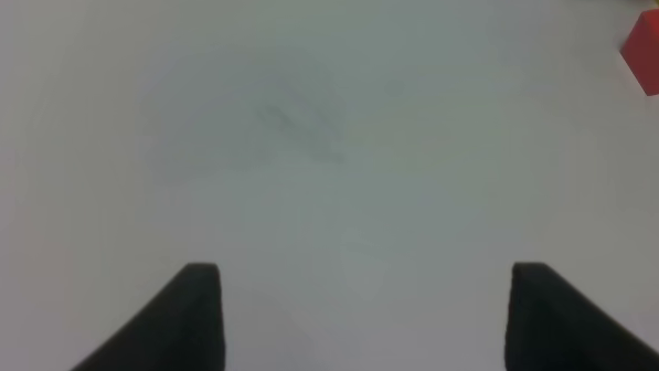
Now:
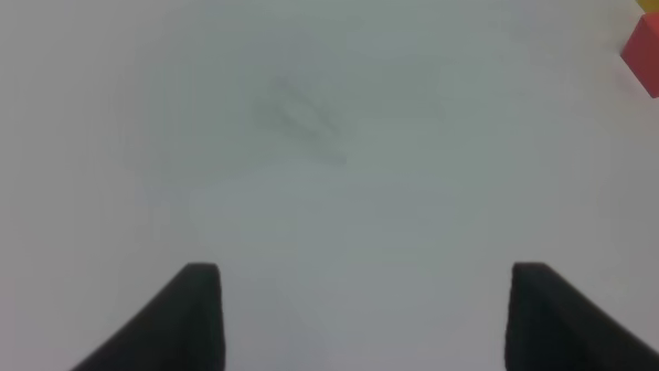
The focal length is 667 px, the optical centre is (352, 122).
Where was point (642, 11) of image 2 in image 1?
[642, 8]
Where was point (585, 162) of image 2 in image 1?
[584, 162]
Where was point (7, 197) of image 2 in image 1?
[9, 197]
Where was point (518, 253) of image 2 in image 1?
[517, 253]
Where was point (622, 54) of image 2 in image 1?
[620, 51]
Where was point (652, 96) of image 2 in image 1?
[648, 94]
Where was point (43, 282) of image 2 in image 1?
[44, 281]
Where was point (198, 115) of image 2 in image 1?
[198, 115]
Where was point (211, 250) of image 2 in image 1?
[210, 249]
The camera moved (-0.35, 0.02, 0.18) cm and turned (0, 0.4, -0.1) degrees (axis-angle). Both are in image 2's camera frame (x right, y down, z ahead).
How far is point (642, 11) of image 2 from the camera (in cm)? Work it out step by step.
Same point in image 1: (642, 8)
Lens distortion: small
Without the rotation = (642, 8) rotated by (0, -0.4, 0.1) degrees = (637, 9)
Parallax in x = 637 - 642 = -5 px, too small to triangulate
Depth by eye ≈ 48.6 cm
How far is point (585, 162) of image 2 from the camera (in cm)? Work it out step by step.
Same point in image 1: (584, 162)
Lens distortion: small
Without the rotation = (584, 162) rotated by (0, -0.4, 0.1) degrees = (579, 162)
Parallax in x = 579 - 585 = -6 px, too small to triangulate
Depth by eye ≈ 41.0 cm
